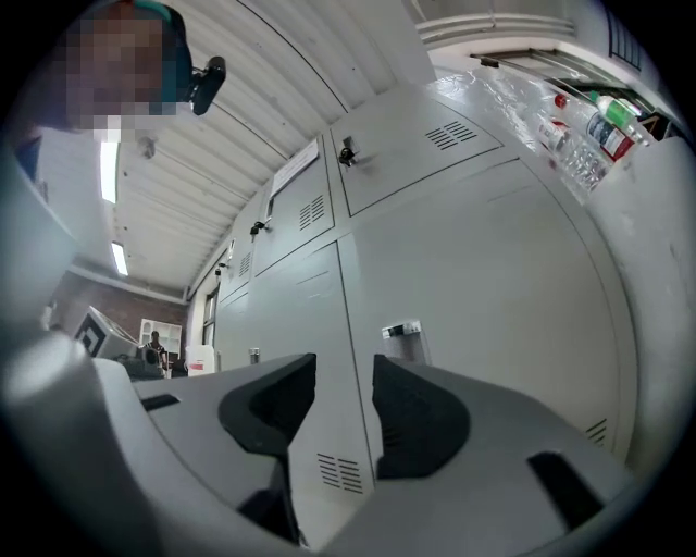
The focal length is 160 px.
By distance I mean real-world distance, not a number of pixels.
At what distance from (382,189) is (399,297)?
166 mm

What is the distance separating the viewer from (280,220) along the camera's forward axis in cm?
36.6

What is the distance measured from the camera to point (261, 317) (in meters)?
0.31

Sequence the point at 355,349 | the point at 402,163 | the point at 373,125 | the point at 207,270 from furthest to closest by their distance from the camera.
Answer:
the point at 207,270 → the point at 373,125 → the point at 402,163 → the point at 355,349

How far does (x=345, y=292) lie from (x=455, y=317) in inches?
5.33

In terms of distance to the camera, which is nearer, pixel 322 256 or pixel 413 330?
pixel 413 330

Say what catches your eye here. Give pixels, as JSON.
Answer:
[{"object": "louvred vent", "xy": [340, 473]}]

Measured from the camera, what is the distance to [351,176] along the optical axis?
27.7cm

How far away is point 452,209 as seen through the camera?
0.17 m

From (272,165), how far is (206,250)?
1.97m

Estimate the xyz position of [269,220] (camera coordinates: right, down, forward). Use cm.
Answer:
(-20.9, -14.4, 40.1)

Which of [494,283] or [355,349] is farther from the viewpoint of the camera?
[355,349]

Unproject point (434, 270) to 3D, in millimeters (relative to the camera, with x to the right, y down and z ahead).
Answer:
(95, -4, 168)

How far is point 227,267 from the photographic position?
1.777 ft

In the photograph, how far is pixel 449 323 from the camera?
0.476ft

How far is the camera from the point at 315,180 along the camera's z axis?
33.6cm

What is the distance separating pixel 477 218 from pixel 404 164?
14.5 cm

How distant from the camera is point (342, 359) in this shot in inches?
7.65
